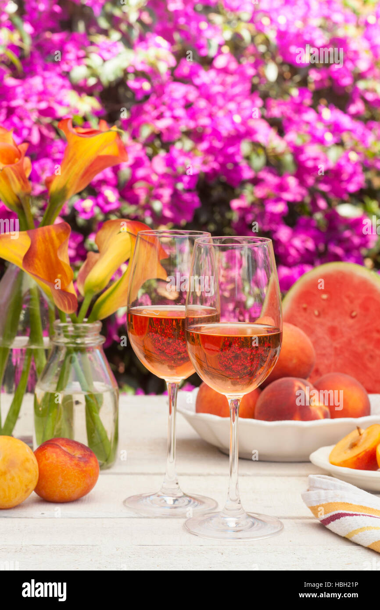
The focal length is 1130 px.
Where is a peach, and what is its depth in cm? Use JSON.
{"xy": [289, 401], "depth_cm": 98.5}
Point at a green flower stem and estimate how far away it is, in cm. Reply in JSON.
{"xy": [91, 407], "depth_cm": 96.8}
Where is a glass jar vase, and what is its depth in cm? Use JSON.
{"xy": [78, 392], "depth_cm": 96.5}
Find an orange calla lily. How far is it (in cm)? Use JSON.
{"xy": [81, 161], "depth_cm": 96.2}
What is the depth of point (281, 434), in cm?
97.2
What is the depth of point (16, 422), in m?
1.001
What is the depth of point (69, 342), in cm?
96.6
